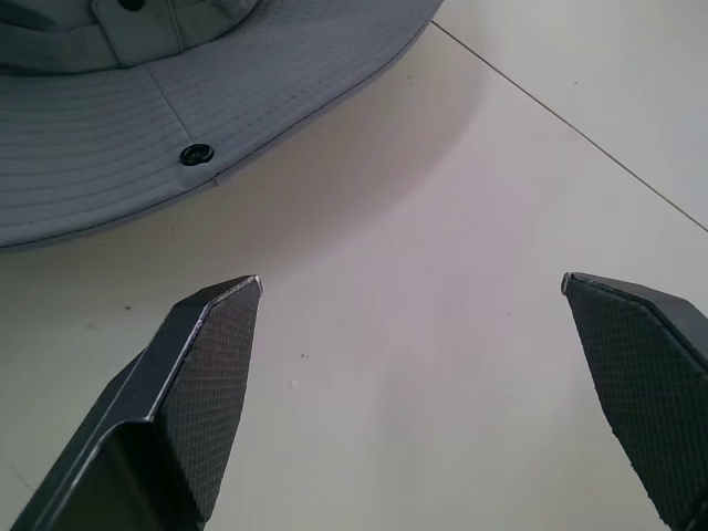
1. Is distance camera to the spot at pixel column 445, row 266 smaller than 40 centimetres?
Yes
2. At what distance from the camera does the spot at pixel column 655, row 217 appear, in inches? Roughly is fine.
The camera is 9 inches from the spot at pixel column 655, row 217.
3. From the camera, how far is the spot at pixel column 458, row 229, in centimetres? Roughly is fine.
Roughly 20 centimetres from the viewpoint.
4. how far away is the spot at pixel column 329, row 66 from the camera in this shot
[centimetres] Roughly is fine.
It's 16 centimetres away.
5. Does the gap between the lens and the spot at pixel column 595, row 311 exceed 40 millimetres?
Yes
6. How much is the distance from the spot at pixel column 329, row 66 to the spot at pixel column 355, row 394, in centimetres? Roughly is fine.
About 12 centimetres apart.
